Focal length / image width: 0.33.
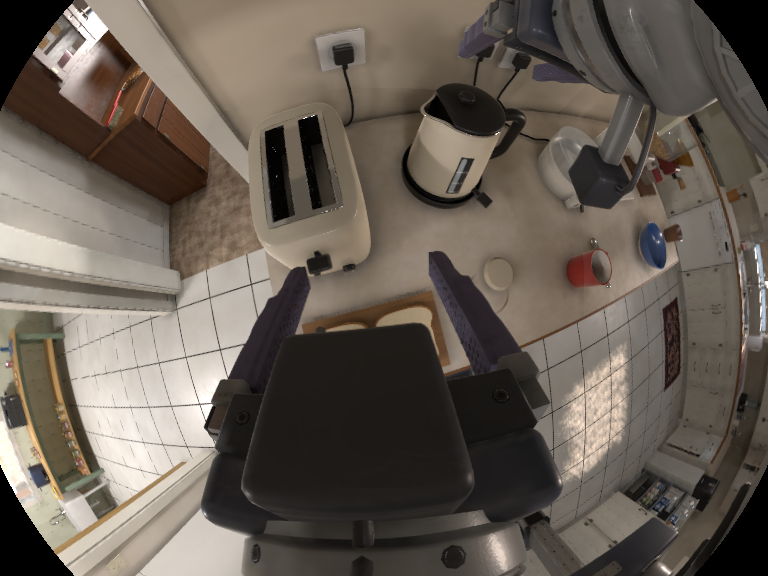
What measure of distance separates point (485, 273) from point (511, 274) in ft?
0.196

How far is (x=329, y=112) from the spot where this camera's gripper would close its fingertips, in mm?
313

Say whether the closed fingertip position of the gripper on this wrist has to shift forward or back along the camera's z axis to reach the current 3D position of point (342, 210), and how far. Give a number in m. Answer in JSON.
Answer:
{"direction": "forward", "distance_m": 0.141}

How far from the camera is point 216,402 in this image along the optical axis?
67 mm

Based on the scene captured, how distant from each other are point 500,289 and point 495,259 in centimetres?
6.2

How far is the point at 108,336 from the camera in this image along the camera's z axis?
1296mm

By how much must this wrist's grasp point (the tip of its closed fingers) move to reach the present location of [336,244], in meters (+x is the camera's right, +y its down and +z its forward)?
(-0.053, -0.046, 0.167)

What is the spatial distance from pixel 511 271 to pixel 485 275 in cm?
6.1

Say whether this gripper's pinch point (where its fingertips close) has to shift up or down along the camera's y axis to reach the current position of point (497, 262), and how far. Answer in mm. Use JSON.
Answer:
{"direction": "up", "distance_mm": 40}

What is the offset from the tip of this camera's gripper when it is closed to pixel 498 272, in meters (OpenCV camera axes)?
(0.244, -0.020, 0.316)

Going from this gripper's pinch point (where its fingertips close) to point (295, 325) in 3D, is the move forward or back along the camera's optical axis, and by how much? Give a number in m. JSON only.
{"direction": "back", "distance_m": 0.038}

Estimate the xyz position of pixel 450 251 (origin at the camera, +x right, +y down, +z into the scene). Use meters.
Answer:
(0.135, -0.074, 0.502)

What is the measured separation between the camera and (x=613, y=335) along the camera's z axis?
138.8cm

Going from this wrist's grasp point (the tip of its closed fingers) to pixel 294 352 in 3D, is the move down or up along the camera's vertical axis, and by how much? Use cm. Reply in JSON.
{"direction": "down", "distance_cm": 2.4}

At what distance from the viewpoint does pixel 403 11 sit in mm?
243

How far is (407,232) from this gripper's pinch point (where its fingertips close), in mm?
355

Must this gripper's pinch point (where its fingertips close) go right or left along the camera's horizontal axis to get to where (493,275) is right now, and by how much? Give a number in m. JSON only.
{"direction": "right", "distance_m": 0.232}

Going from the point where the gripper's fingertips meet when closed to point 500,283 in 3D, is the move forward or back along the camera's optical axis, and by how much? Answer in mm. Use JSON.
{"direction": "forward", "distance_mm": 314}

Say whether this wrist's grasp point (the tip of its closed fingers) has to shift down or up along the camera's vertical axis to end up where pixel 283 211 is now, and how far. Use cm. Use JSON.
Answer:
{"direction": "up", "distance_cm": 10.8}

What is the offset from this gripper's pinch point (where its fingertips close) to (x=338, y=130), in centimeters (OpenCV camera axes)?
(-5.6, -22.0, 15.4)
